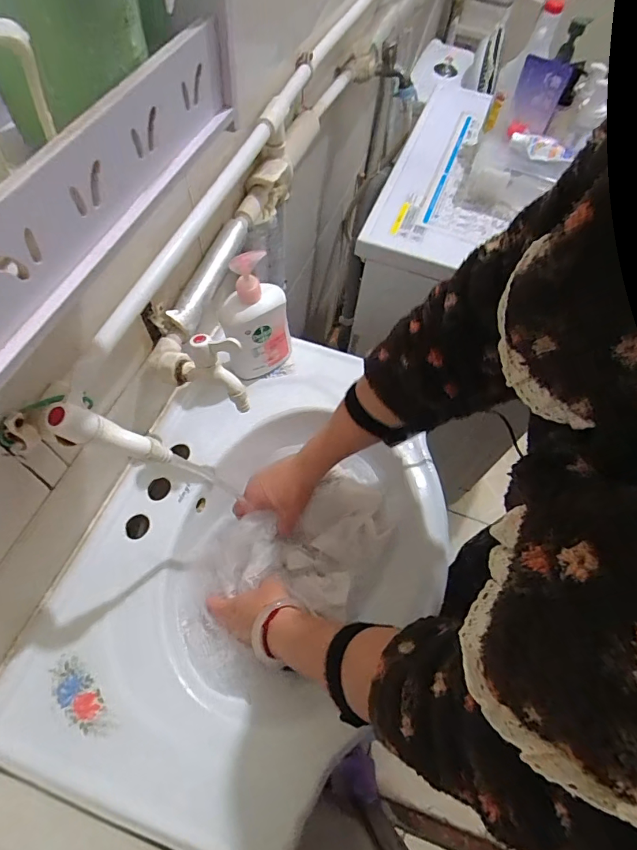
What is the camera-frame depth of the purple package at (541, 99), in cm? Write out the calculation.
Opposite edges: (557, 59), (529, 132)
True span across the view ≈ 12.7 cm
Apparent span = √((557 - 529)² + (132 - 59)²) = 78 px
Focal length ≈ 450 px
Depth = focal length × true span / apparent span = 450 × 12.7 / 78 = 73.3 cm
